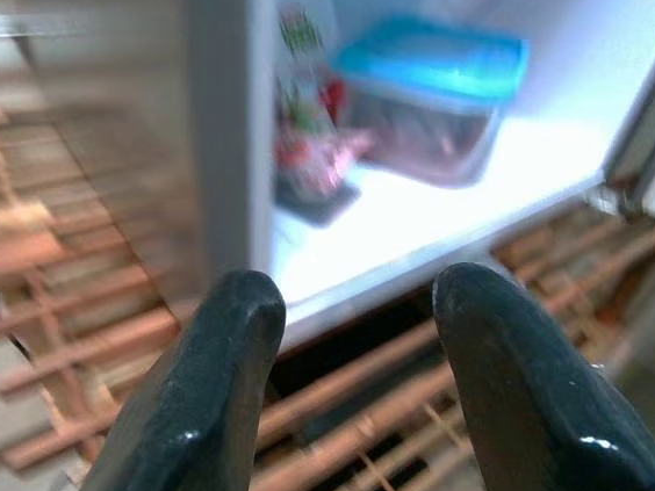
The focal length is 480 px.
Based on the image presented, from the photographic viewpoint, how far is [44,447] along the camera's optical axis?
0.210 m

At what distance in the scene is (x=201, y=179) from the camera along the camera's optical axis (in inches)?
6.70

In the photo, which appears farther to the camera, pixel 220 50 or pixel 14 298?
pixel 14 298

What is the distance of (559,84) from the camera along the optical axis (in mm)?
425

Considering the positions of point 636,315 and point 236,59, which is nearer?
point 236,59

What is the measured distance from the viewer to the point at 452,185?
35.5 centimetres

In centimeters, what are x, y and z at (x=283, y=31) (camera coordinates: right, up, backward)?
(-3.0, 14.9, -32.7)

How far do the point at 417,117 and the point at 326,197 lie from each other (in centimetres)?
9.2

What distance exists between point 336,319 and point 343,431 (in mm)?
62

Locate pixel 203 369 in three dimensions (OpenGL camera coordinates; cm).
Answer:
(-1.7, -1.7, -6.4)

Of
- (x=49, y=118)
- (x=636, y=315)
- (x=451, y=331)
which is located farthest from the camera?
(x=636, y=315)

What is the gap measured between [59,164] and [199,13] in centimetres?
32.1

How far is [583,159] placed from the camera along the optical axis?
41.6cm

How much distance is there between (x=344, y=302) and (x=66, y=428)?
15.1 centimetres

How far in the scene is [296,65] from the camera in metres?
0.339

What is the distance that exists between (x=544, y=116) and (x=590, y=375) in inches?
17.25

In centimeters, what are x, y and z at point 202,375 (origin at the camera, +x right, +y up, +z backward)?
(-1.7, -1.7, -6.3)

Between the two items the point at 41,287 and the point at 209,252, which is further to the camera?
the point at 41,287

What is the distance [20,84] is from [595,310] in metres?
0.691

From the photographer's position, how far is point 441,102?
31.2 centimetres

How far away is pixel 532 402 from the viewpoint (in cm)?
6.3

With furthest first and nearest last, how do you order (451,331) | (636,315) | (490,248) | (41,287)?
(636,315), (490,248), (41,287), (451,331)

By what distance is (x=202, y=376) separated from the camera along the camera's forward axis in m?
0.063
